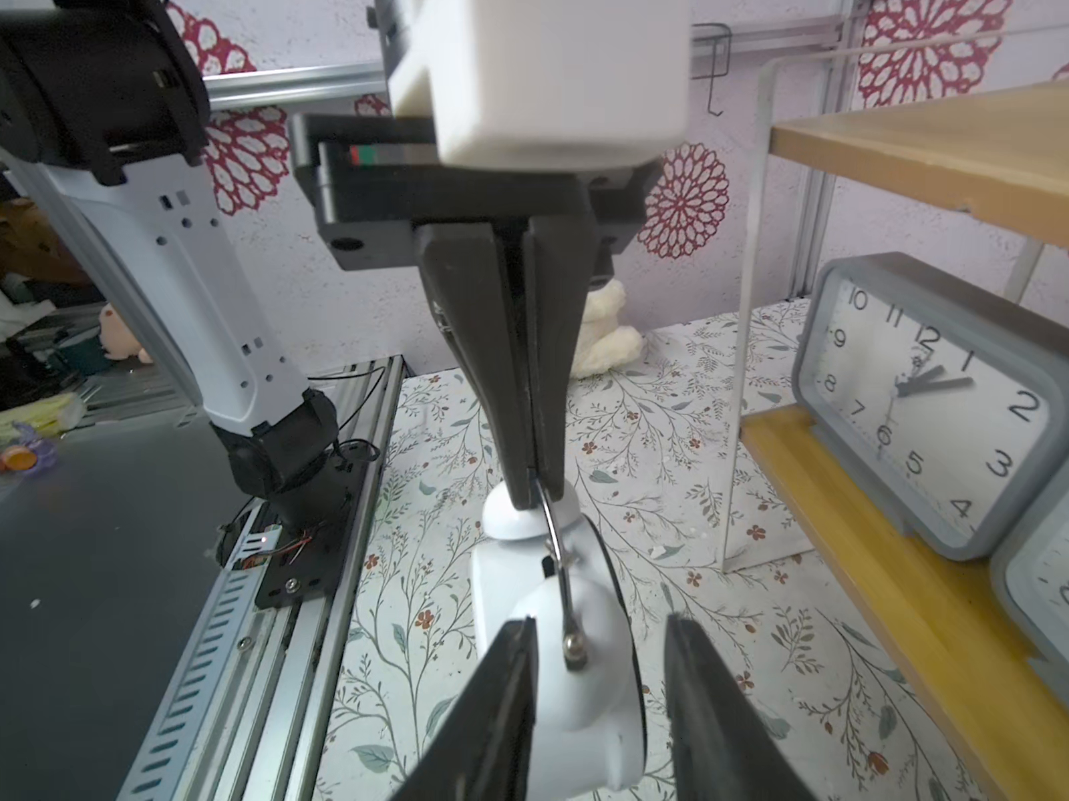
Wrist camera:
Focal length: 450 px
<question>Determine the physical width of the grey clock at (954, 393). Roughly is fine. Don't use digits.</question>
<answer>six inches</answer>
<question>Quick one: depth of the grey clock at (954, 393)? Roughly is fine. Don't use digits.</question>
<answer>eight inches</answer>
